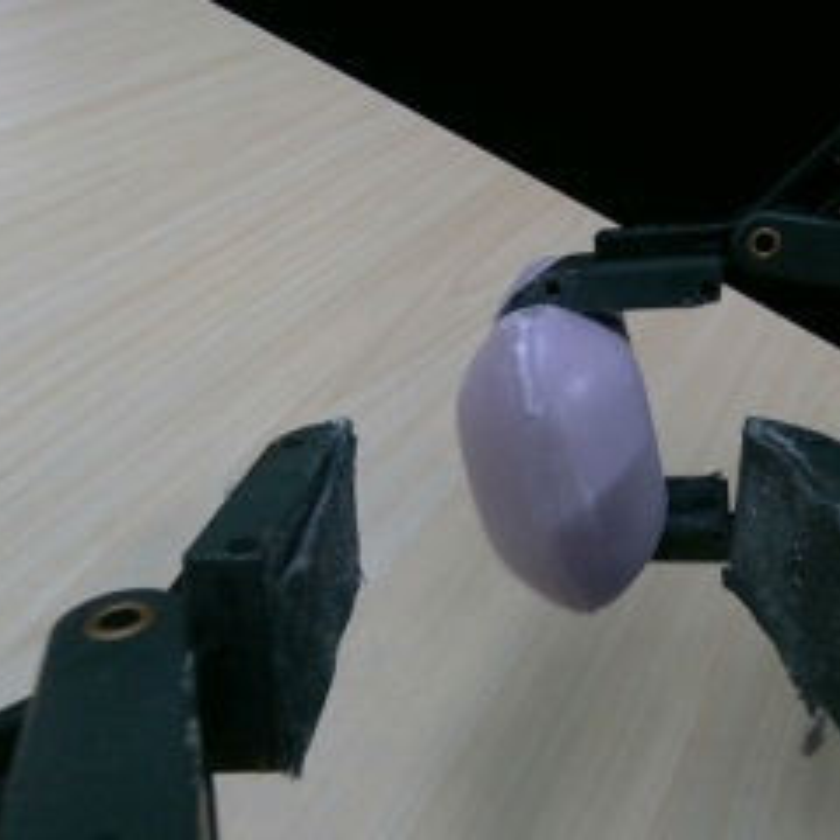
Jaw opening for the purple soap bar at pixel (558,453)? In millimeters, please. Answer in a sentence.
Width-wise, the purple soap bar at pixel (558,453) comes in at 31 mm.
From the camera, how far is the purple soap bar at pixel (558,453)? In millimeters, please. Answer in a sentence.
The z-distance from the camera to the purple soap bar at pixel (558,453) is 116 mm.
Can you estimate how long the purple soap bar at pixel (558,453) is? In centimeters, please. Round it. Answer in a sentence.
End to end, the purple soap bar at pixel (558,453) spans about 5 cm.
